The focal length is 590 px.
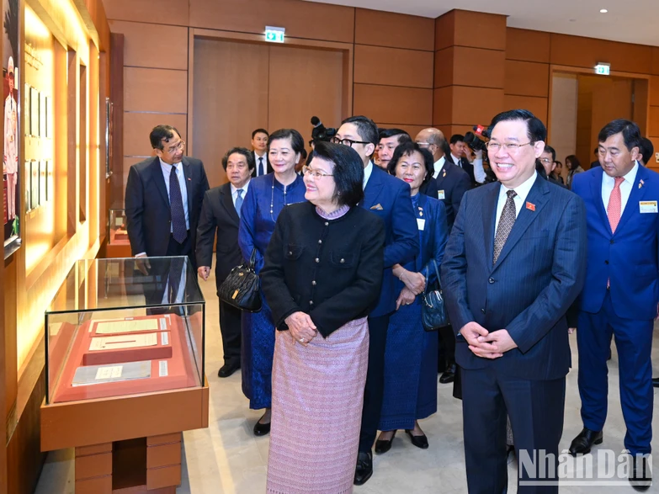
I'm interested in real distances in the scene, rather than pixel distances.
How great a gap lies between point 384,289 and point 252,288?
64 centimetres

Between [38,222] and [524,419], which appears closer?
[524,419]

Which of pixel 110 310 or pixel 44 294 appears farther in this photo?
pixel 44 294

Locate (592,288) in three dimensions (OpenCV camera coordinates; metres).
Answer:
(1.33, 0.21, 2.99)

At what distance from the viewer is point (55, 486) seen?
2.71 m

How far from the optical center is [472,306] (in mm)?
2198

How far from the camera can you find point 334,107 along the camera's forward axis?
9.55m

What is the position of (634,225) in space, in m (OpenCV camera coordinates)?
(1.49, -0.10, 2.90)

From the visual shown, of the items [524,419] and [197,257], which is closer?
[524,419]

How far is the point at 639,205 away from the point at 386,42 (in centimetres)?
715

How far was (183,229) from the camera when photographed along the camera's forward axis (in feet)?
14.5

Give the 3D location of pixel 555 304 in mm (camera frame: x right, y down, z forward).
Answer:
(762, 193, 2002)

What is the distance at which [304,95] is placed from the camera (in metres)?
9.37

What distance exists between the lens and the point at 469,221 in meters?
2.26

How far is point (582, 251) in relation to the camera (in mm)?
2043

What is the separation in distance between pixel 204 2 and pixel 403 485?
24.6ft

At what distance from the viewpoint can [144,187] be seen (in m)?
4.35

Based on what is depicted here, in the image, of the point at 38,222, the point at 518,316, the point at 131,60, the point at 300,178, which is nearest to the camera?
the point at 518,316

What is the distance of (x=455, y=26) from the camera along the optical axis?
900 cm

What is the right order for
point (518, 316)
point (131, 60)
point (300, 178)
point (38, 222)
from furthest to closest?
point (131, 60)
point (38, 222)
point (300, 178)
point (518, 316)

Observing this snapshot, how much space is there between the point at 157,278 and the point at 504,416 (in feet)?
5.10

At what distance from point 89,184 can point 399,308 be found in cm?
410

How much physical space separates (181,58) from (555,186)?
725 cm
